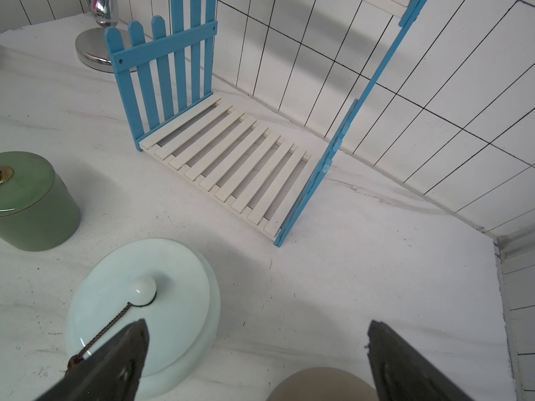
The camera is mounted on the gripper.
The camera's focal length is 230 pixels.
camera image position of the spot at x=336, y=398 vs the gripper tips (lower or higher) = Lower.
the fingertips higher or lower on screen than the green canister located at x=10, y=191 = Lower.
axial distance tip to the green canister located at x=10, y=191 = 15 centimetres.
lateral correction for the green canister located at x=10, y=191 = 25 centimetres to the left.
